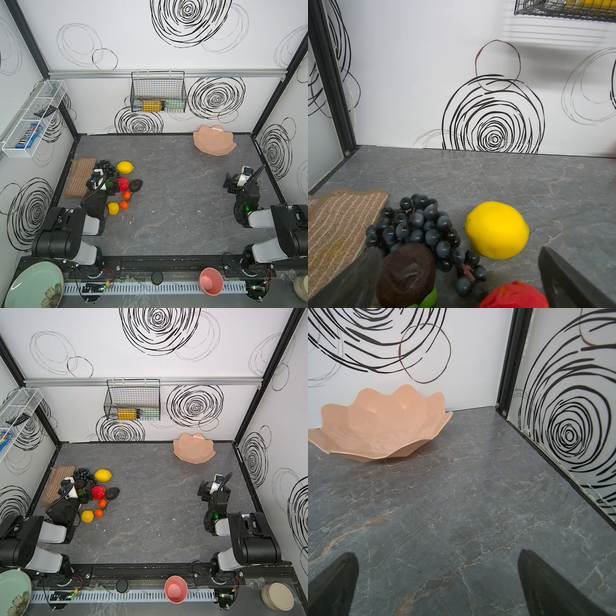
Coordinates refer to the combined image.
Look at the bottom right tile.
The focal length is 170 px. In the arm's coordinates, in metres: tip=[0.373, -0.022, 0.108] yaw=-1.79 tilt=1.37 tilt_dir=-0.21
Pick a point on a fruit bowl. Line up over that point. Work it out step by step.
Fruit bowl: pixel (380, 428)
Going straight down, the gripper lands at: (440, 613)
Gap right in the picture ≈ -0.127 m
Gap up in the picture ≈ 0.305 m
Picture right, in the arm's axes = (cos(yaw), sin(yaw)) = (cos(-1.79), sin(-1.79)) = (-0.217, -0.976)
Picture up, in the arm's axes = (-sin(yaw), cos(yaw)) = (0.976, -0.217)
Move = gap right × picture right + gap up × picture up = -0.127 × (-0.217, -0.976) + 0.305 × (0.976, -0.217) = (0.325, 0.058) m
Target = tip + move = (0.373, -0.022) + (0.325, 0.058) = (0.698, 0.036) m
Length of the move = √(0.325² + 0.058²) = 0.330 m
Lined up before moving (within 0.02 m)? 0.330 ≥ 0.02, so no
